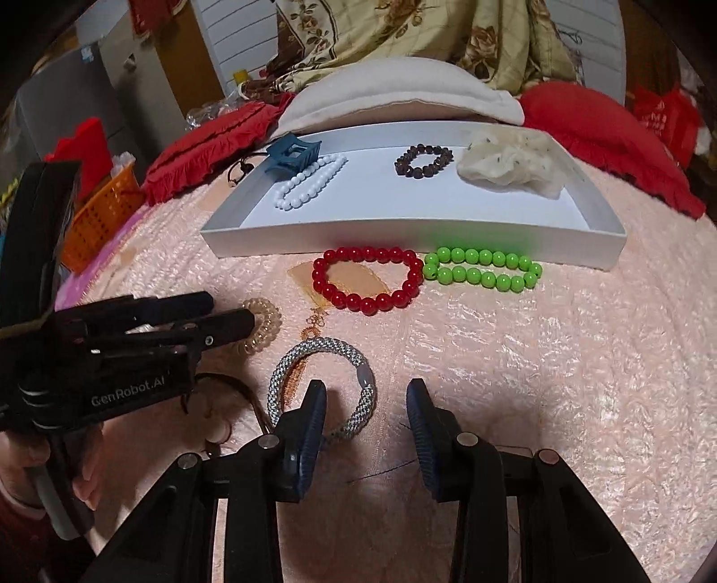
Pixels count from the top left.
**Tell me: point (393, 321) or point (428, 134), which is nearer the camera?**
Point (393, 321), it seems.

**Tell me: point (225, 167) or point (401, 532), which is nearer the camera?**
Point (401, 532), it seems.

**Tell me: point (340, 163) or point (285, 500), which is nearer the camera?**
Point (285, 500), it seems.

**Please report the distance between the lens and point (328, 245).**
About 18.9 cm.

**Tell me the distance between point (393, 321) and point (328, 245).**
I'd say 7.6 cm.

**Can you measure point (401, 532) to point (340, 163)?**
About 33.2 cm, straight-line.

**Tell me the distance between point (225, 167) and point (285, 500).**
Best guess: 48.0 cm.

